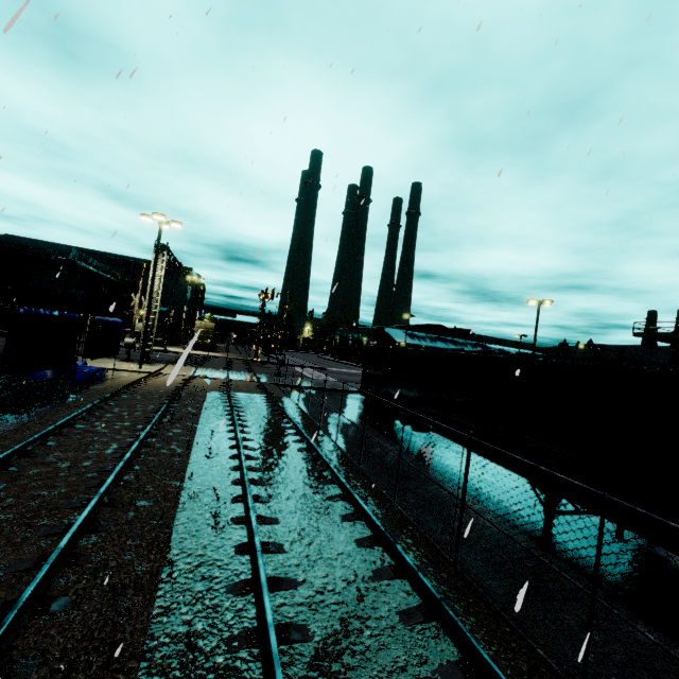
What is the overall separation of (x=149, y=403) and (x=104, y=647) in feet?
36.0

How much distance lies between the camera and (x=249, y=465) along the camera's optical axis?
7957mm

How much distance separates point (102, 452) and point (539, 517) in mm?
10735

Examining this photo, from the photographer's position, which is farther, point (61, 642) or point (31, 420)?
point (31, 420)

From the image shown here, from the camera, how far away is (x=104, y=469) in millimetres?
6898

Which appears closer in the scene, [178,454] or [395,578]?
[395,578]

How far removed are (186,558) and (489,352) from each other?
838 cm

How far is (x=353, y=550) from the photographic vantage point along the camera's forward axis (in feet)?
17.6

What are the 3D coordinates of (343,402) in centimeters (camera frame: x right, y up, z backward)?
(25, -417, -2241)

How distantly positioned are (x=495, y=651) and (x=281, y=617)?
2.42m

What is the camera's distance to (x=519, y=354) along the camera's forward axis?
8492 millimetres

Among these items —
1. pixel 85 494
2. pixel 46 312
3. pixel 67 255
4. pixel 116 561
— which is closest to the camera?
pixel 116 561

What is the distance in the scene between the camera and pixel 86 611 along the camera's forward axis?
362 cm

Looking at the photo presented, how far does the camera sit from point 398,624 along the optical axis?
400 cm

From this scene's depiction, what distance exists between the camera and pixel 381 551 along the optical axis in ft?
17.7

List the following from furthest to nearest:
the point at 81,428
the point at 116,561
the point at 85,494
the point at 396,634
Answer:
the point at 81,428 > the point at 85,494 > the point at 116,561 > the point at 396,634

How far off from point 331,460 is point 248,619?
5588mm

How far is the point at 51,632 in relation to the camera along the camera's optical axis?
10.8 ft

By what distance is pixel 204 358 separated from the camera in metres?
38.0

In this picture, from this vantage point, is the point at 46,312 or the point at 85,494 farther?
the point at 46,312

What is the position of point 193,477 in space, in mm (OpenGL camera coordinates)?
(-3166, -3004, -7367)

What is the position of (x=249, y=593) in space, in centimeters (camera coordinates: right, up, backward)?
(-109, -310, -414)

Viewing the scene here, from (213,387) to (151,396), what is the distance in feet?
15.7
